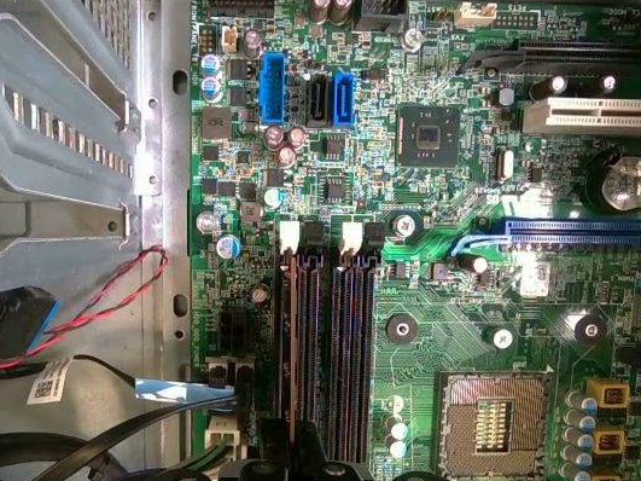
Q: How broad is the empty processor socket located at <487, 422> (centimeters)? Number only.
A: 4.1
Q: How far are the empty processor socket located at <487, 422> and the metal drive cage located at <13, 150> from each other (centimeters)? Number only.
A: 18.6
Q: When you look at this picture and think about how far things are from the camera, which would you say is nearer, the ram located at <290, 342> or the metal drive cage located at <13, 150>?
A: metal drive cage
